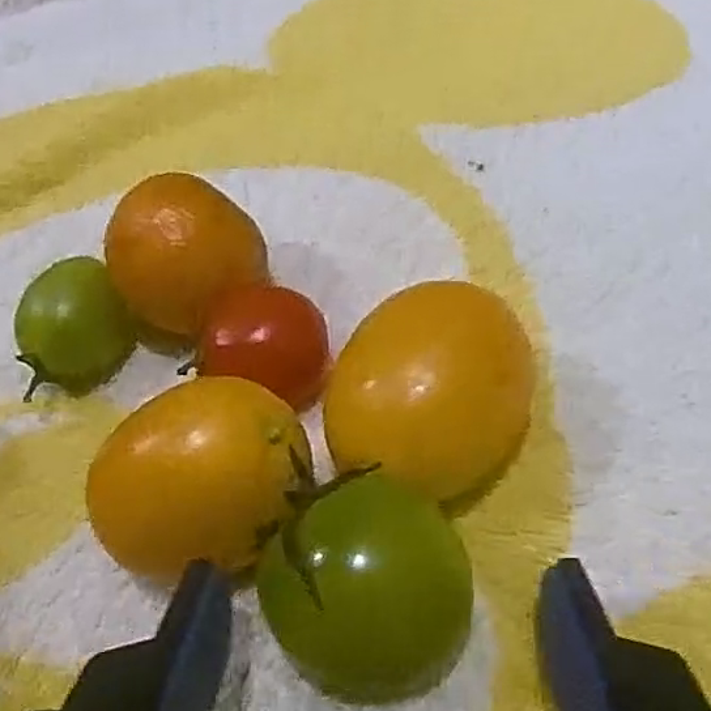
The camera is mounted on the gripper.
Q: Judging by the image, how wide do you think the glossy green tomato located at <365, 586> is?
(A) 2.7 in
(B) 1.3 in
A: (B)
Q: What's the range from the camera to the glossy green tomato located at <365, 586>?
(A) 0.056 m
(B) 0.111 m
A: (B)
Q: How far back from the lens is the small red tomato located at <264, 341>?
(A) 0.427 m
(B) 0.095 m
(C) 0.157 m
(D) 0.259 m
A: (C)
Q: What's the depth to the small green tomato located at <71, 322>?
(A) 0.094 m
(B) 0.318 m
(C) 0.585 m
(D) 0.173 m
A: (D)
